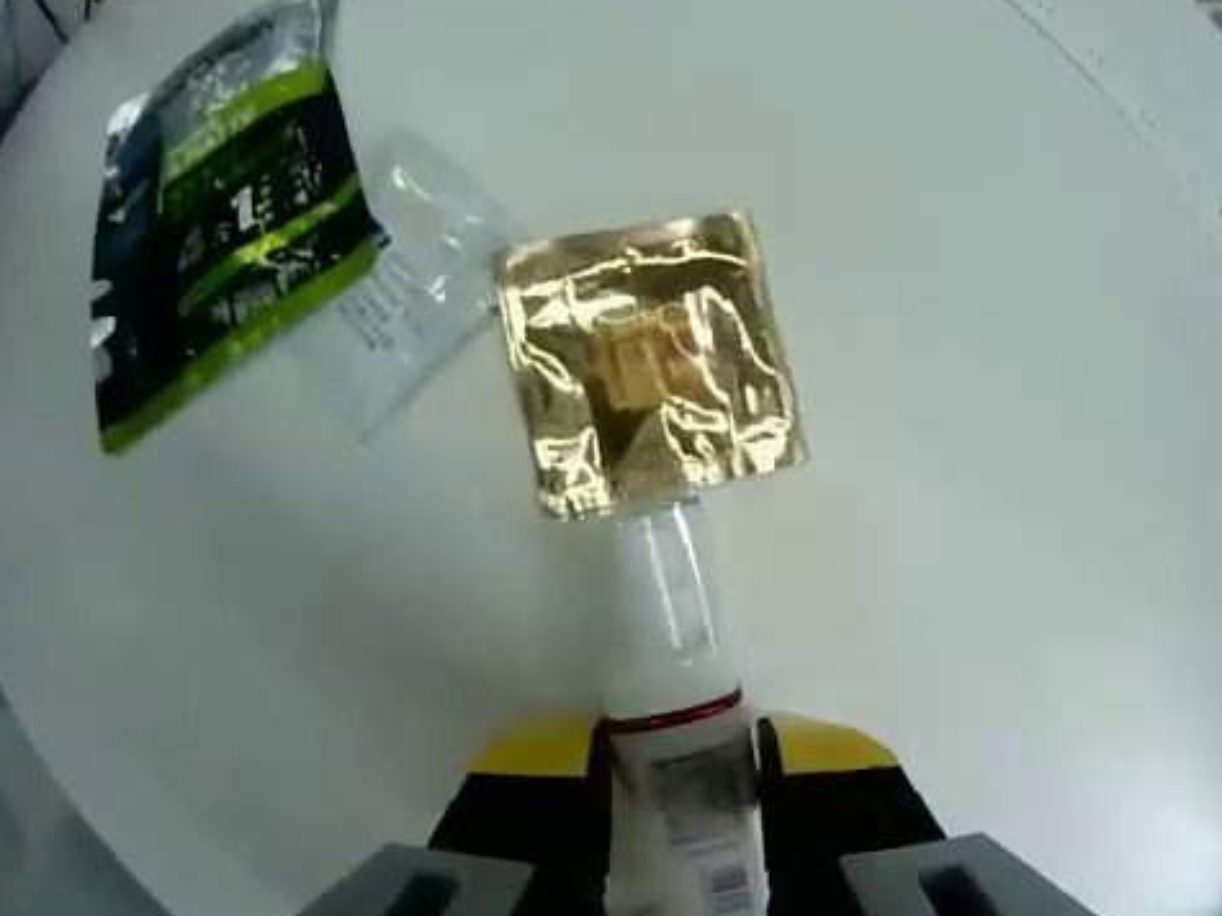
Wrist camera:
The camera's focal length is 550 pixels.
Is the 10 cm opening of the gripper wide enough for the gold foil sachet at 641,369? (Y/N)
Y.
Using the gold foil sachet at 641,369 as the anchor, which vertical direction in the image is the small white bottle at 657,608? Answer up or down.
Down.
